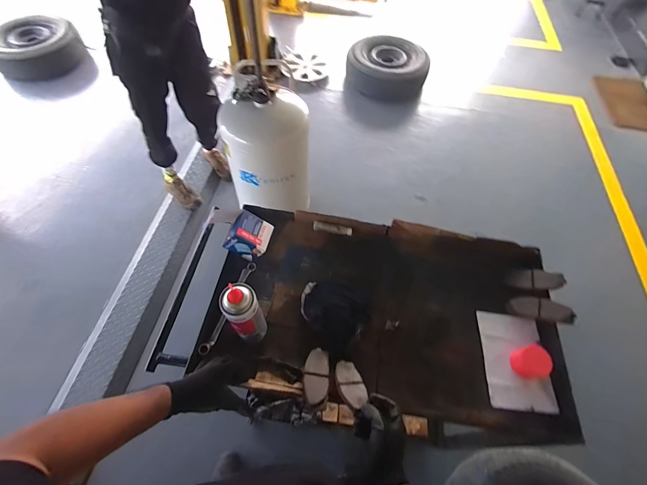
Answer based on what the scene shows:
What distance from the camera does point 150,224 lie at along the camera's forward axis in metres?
1.91

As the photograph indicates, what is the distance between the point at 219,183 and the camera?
2.11 m

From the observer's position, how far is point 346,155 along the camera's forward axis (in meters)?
2.42

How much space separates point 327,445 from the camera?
1333 mm

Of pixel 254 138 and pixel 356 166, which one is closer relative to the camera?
pixel 254 138

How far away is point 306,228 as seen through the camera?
899 mm

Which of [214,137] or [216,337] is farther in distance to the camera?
[214,137]

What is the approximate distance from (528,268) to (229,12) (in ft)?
8.54

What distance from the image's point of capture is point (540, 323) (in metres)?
0.81

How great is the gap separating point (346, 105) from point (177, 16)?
1.60 meters

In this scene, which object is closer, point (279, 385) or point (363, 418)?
point (363, 418)

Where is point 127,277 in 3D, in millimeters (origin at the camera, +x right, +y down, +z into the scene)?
(-1030, 185, 1721)

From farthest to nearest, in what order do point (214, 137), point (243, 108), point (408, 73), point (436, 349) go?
point (408, 73) > point (214, 137) > point (243, 108) > point (436, 349)

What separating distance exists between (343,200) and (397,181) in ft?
1.29

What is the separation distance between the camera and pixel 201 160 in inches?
85.46

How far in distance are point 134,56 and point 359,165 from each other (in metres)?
1.47

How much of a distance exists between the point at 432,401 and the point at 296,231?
0.52m

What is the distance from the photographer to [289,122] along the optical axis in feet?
4.48

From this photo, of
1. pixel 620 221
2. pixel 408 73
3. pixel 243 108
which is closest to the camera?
pixel 243 108

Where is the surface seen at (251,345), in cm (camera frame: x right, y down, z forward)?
(-16.2, 23.2, 73.6)

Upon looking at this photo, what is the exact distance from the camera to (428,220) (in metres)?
2.04

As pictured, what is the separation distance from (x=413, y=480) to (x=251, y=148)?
1.59 metres

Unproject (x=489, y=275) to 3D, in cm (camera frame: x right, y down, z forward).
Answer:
(42.2, 8.5, 83.6)
